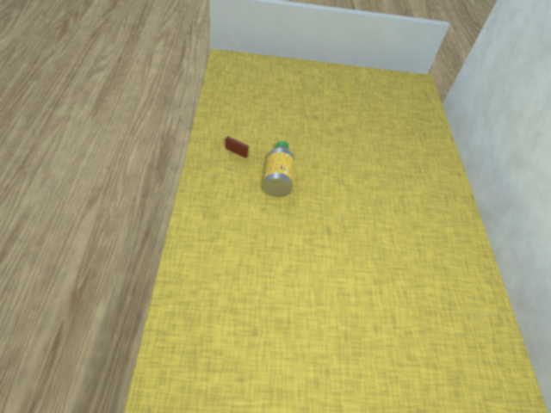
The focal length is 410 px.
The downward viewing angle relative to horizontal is 51°.
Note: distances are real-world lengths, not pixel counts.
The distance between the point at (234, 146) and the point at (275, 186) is 5.8 in.
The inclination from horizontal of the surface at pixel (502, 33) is 90°.
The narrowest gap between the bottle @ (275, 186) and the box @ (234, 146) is 1.8 in.
